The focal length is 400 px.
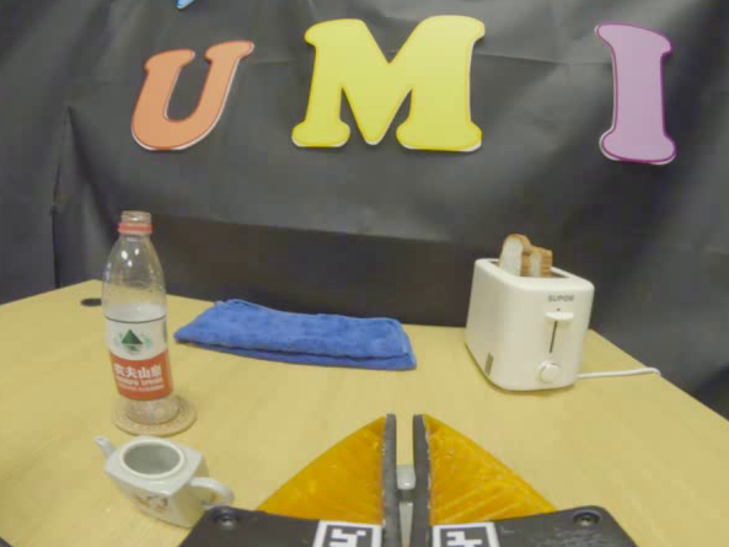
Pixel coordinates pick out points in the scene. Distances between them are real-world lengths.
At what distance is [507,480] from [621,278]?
650mm

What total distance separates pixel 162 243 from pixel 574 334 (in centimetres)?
80.0

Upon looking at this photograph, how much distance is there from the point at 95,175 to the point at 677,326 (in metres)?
1.330

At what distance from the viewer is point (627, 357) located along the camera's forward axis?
20.65 inches

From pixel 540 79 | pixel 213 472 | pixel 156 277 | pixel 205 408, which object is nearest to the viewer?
pixel 213 472

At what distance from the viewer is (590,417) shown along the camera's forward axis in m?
0.370

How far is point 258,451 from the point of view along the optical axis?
1.073 feet

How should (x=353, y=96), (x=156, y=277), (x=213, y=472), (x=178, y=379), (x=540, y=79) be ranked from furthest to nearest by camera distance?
1. (x=353, y=96)
2. (x=540, y=79)
3. (x=178, y=379)
4. (x=156, y=277)
5. (x=213, y=472)

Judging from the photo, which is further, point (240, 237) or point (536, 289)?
point (240, 237)

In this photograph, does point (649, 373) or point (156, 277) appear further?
point (649, 373)

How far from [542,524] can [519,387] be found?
42.6 centimetres

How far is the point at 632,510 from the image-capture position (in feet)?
0.671

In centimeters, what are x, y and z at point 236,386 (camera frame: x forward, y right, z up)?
(45.7, -16.0, -15.9)

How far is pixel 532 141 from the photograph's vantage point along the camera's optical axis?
1.941 ft

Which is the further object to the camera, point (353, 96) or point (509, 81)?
point (353, 96)

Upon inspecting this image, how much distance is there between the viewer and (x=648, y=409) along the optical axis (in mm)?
359

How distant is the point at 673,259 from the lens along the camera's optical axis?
0.533 m

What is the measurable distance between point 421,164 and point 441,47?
0.268 m

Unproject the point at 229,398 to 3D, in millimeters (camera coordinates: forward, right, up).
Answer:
(423, -159, -166)

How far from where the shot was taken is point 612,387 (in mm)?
433

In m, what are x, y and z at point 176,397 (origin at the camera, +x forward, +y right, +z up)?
(0.392, -0.213, -0.160)

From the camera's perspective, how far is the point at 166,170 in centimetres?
77.0

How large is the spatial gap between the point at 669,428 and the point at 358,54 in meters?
0.847
